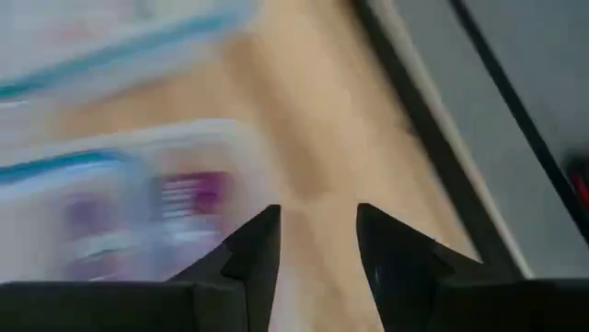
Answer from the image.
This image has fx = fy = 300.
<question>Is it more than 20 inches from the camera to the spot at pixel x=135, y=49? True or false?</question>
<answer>false</answer>
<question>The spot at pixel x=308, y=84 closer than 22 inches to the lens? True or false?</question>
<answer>true</answer>
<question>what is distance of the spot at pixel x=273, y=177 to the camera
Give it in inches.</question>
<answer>approx. 9.8 inches</answer>
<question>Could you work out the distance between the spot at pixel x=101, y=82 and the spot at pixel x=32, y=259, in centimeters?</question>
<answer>approx. 13.6 centimeters</answer>
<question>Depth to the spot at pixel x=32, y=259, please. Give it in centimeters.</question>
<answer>approx. 20.3 centimeters</answer>
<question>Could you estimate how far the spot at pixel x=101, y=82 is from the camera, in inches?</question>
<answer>approx. 9.2 inches</answer>
